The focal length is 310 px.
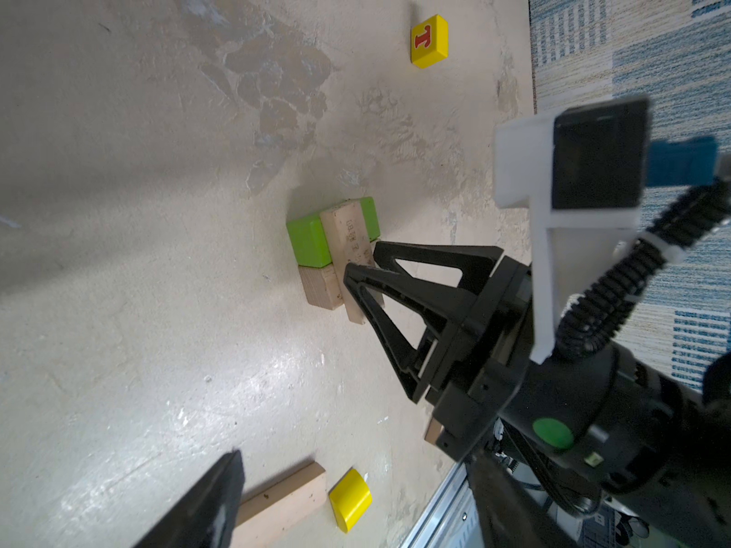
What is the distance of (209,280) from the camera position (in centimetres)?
18.0

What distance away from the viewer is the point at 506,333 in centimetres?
14.2

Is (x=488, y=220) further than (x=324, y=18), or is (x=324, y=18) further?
(x=488, y=220)

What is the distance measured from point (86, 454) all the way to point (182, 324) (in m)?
0.068

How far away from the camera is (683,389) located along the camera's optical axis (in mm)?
134

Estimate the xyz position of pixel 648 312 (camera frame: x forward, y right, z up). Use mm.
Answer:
(570, 510, -64)

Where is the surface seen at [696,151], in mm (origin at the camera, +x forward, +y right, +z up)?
(94, 100, 35)

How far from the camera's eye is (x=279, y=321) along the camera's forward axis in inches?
8.45

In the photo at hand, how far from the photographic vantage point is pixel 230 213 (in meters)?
0.186

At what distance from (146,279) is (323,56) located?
0.613 ft

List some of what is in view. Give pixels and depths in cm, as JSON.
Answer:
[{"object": "plank", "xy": [350, 238], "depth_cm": 19.5}, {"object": "green brick", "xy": [310, 240], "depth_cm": 19.8}]

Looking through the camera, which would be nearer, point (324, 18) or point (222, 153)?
point (222, 153)

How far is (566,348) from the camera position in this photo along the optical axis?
0.127 m

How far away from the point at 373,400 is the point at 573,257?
0.216 meters

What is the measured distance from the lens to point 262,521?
201 mm

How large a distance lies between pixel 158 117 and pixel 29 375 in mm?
127

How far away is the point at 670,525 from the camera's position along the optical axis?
125mm

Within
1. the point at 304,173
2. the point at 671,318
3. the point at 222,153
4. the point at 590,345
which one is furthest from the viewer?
the point at 671,318
